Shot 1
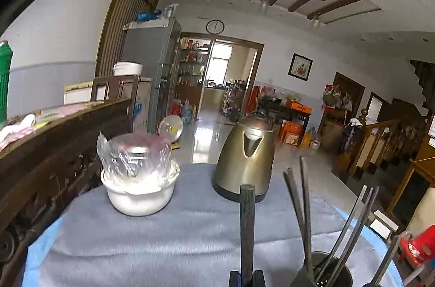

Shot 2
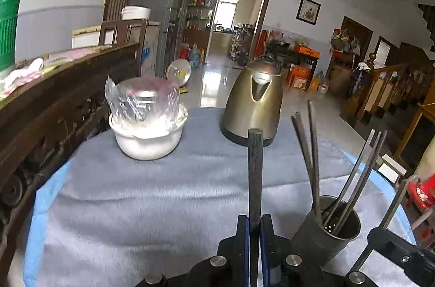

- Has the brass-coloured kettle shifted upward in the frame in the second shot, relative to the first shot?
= yes
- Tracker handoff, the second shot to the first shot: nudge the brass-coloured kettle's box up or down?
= down
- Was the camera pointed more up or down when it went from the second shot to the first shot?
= up
